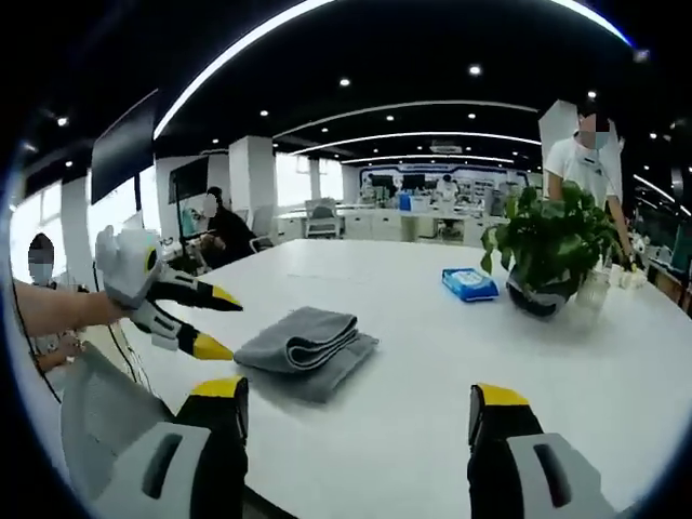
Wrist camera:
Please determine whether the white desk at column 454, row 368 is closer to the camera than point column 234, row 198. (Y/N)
Y
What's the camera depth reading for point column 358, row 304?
approx. 55.6 centimeters
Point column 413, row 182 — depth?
approx. 524.1 centimeters
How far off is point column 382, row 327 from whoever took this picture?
approx. 45.1 centimeters
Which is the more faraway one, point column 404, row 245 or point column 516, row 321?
point column 404, row 245
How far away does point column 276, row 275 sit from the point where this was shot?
approx. 80.2 centimeters
